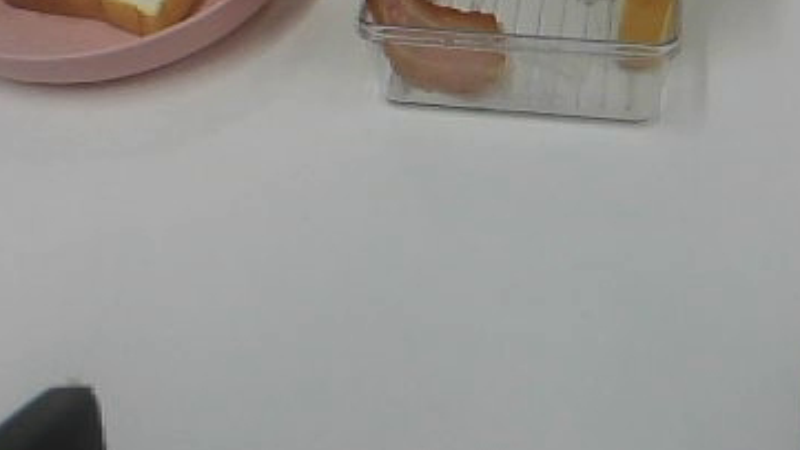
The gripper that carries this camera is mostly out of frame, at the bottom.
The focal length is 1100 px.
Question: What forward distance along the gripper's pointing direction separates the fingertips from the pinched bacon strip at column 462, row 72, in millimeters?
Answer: 347 millimeters.

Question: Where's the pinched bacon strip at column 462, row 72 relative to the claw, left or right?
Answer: Right.

